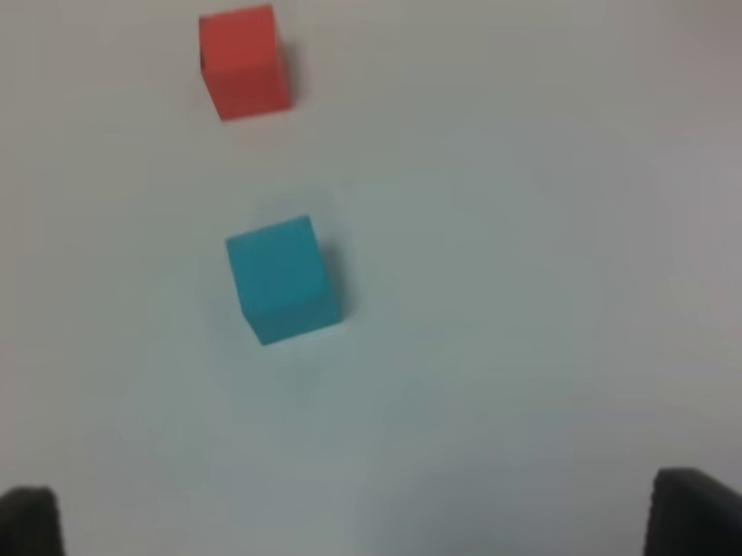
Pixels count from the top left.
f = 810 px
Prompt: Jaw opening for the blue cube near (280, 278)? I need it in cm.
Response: About 3.9 cm.

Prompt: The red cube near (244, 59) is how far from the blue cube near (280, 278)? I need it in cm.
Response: roughly 12.9 cm

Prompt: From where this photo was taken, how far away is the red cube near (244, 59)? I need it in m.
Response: I'd say 0.404 m.

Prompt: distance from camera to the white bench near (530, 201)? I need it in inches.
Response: Close to 15.3 in.

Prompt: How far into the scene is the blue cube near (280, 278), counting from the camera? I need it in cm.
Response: About 34.4 cm.

